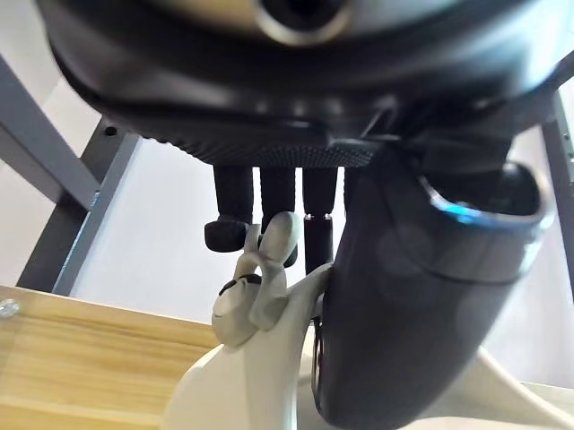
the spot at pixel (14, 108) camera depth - 111 millimeters.
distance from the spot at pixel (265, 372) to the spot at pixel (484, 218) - 58 millimeters.
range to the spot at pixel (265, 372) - 66 millimeters.
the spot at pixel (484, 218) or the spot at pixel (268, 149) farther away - The spot at pixel (268, 149).
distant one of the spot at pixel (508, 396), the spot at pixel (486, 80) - The spot at pixel (508, 396).
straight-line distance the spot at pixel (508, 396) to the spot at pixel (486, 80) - 138 millimeters.
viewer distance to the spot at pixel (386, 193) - 50 millimeters.
